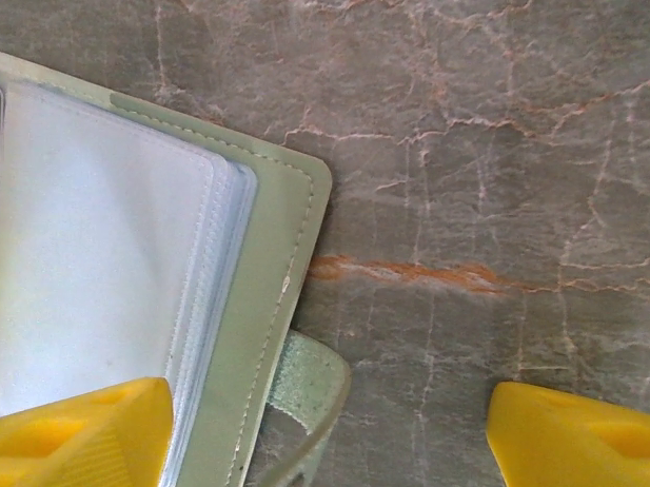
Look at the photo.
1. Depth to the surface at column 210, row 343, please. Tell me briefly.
Roughly 0.104 m.
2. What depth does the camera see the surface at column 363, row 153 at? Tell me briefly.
It's about 0.088 m away.
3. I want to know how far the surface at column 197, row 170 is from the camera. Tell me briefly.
0.093 m.
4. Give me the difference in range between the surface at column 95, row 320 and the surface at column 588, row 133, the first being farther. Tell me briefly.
That's about 0.036 m.
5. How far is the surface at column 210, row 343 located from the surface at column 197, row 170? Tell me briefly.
Roughly 0.043 m in a straight line.
